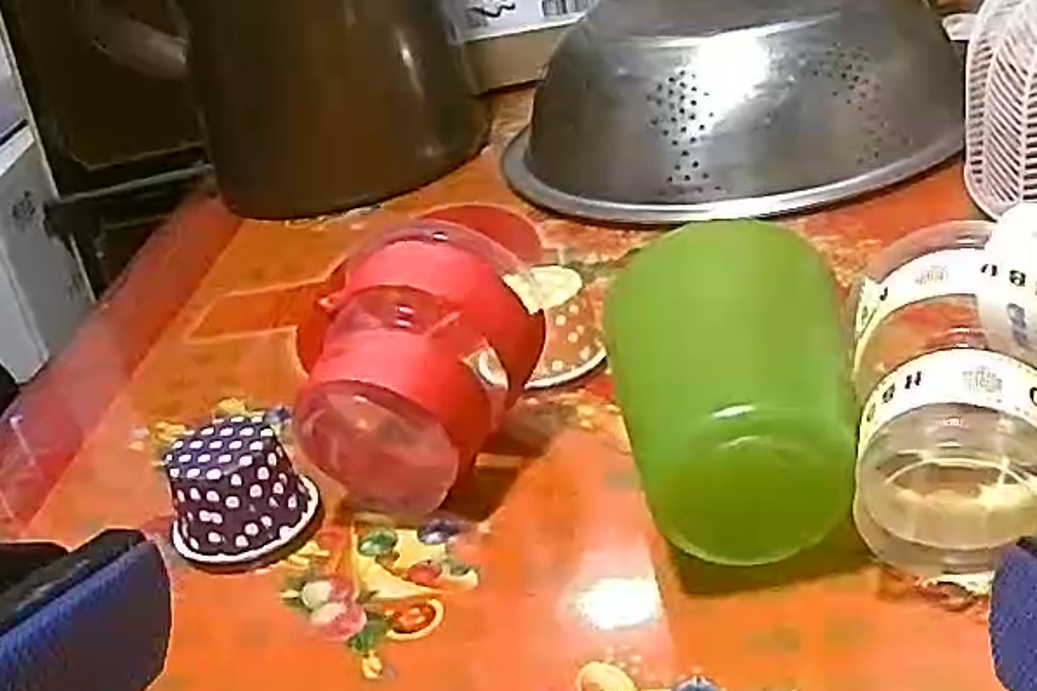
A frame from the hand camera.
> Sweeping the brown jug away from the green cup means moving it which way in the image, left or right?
Left.
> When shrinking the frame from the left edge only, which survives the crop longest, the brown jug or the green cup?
The green cup.
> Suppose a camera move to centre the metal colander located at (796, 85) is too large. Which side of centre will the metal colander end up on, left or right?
Left.
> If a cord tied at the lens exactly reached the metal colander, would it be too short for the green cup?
No.
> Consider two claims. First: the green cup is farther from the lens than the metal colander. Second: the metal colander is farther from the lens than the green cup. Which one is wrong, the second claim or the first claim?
The first claim.
